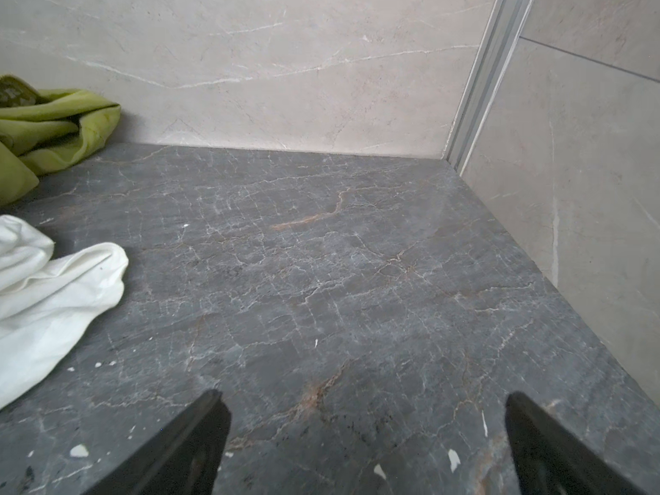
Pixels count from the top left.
Q: For the next grasp on the olive-green garment at pixel x=43, y=119, shift left or shift right? Reply in plain English.
A: That's left.
Q: Should the hand be moved left or right to match up with the white garment at pixel x=29, y=295? Reply in plain English.
A: Should be left.
Q: If the hand keeps moving straight where it points, how far until the fingertips are level with the olive-green garment at pixel x=43, y=119? Measure in inches. Reply in plain English.
A: 10.3 inches along the approach axis.
Q: What advance is still needed to bring the fingertips level with the white garment at pixel x=29, y=295? Measure in inches. Reply in plain English.
A: The white garment at pixel x=29, y=295 is 3.8 inches ahead.
Q: In the gripper's frame of reference, is the olive-green garment at pixel x=43, y=119 up or down from the jaws' axis, and how much? Measure in inches. Reply in plain English.
A: Target offset 2.3 inches up.
